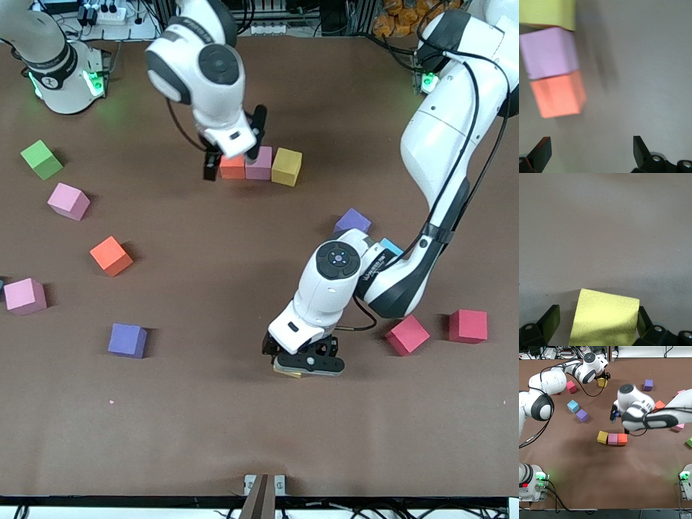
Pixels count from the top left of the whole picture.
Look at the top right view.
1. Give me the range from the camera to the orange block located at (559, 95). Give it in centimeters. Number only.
20.7
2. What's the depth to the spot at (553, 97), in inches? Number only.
8.2
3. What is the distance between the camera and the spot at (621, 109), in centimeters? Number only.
26.7
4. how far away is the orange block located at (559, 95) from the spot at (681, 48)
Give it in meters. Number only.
0.210
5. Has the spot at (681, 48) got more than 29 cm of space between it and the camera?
no
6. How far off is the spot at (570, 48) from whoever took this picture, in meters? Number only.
0.226
